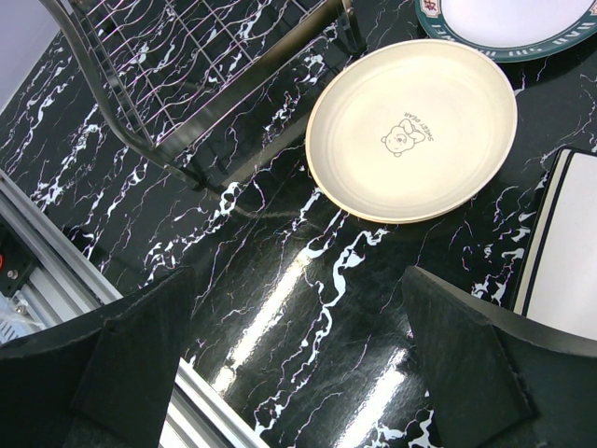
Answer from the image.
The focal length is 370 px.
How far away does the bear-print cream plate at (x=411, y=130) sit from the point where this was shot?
About 37.5 centimetres
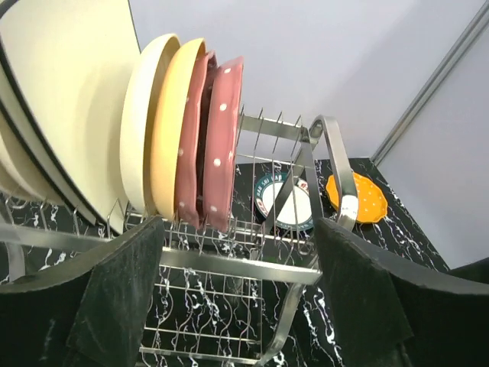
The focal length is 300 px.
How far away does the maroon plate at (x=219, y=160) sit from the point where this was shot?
About 25.6 centimetres
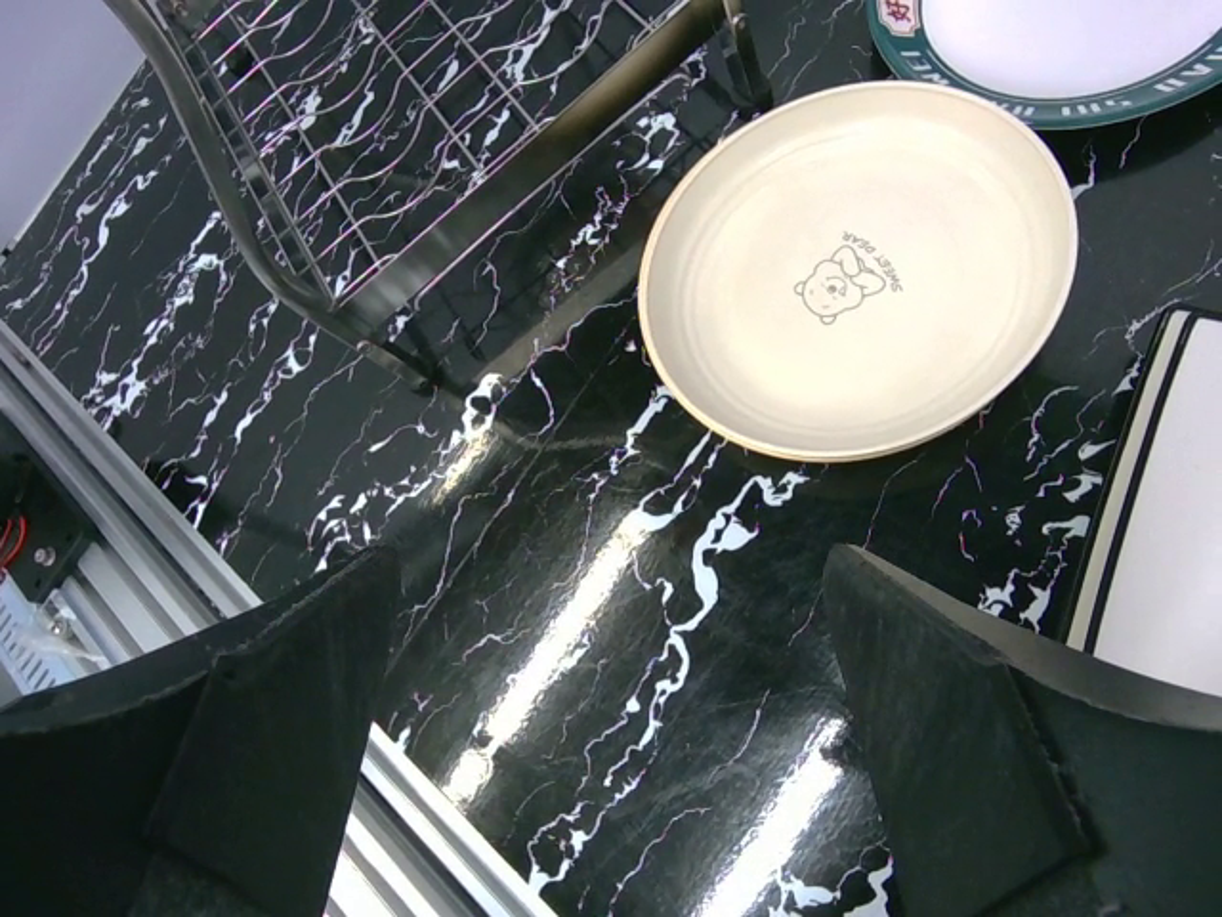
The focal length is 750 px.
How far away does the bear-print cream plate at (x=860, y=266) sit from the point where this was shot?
About 37.2 centimetres
